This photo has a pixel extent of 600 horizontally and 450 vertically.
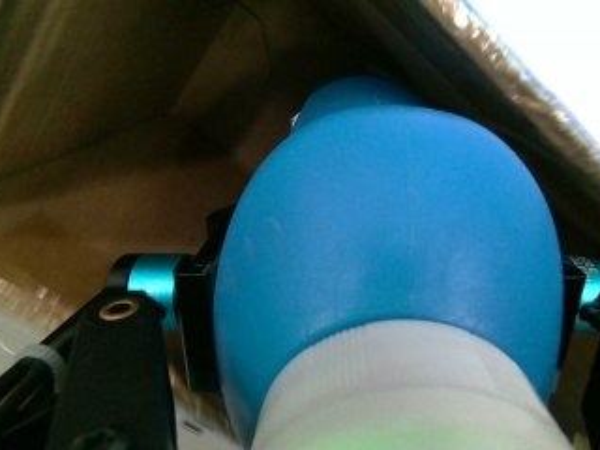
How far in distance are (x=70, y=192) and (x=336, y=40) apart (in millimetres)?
153

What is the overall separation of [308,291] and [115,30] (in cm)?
10.0

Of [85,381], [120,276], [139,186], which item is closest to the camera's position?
[85,381]

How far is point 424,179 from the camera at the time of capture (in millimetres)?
65

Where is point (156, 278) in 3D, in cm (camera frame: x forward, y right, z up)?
(8.4, -2.9, -1.1)

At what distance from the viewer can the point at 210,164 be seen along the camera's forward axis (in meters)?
0.213

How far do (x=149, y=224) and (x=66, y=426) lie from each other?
0.312 feet

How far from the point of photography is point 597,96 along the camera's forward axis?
8.33 inches

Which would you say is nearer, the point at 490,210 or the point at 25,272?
the point at 490,210

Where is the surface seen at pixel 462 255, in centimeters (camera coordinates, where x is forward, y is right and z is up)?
(6.2, 2.6, -0.5)

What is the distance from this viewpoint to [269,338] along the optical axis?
6.6 centimetres

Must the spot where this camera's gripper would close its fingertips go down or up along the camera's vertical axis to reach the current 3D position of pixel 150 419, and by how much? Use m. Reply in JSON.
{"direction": "down", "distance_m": 0.017}

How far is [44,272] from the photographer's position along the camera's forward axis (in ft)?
0.317

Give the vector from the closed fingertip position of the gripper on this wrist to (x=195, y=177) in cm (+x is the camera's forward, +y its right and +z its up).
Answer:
(7.8, -6.4, 3.0)

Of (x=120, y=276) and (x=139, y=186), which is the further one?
(x=139, y=186)

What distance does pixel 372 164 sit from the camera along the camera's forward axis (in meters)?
0.067

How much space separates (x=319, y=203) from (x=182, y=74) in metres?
0.169

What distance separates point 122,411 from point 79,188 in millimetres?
95

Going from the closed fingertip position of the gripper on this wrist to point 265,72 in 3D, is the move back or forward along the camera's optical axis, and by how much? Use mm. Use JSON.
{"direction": "forward", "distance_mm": 110}

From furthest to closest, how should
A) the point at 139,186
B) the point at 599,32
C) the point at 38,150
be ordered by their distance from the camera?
the point at 599,32
the point at 139,186
the point at 38,150

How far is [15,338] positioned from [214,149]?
0.674 feet

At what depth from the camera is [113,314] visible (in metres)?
0.072

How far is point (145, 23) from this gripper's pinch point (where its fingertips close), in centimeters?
10.0

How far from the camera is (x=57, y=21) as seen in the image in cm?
9.1

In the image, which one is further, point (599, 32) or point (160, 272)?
point (599, 32)

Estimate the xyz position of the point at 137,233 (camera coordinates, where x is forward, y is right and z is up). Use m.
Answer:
(0.133, -0.051, -0.003)

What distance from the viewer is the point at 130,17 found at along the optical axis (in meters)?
0.122
